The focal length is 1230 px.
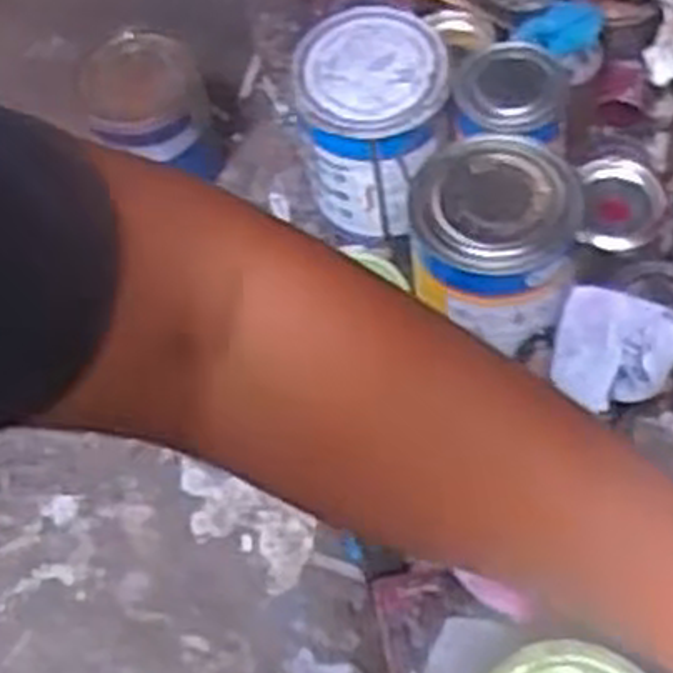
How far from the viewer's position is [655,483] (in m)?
0.44

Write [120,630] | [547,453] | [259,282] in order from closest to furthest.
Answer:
[259,282], [547,453], [120,630]

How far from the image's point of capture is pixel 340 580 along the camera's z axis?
151.6cm

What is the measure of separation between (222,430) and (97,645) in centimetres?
114.7

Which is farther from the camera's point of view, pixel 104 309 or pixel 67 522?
pixel 67 522

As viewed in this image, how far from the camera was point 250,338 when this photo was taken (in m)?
0.38

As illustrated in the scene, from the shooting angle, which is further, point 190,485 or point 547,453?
point 190,485

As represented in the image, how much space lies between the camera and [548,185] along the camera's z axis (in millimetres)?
741

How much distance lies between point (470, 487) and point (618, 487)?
5.7 cm

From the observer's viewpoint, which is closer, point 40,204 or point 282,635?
point 40,204

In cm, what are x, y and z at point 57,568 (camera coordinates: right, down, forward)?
(-33.1, 27.6, 153.4)

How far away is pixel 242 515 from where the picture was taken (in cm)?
155.4

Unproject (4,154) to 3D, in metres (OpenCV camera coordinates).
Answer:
(-0.086, -0.048, 0.326)

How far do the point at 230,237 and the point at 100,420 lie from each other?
73mm

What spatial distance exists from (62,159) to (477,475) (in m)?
0.17

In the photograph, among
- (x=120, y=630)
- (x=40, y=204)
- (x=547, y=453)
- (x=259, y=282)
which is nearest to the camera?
(x=40, y=204)

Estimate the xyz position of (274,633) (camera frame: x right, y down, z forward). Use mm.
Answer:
(-72, 349, 1496)

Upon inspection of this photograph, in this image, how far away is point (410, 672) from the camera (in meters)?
0.77

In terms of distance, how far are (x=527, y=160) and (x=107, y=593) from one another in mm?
950

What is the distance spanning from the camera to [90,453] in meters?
1.59

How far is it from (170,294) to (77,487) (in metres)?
1.26

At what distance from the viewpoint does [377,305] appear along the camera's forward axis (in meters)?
0.40

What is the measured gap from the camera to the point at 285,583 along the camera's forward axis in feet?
5.00
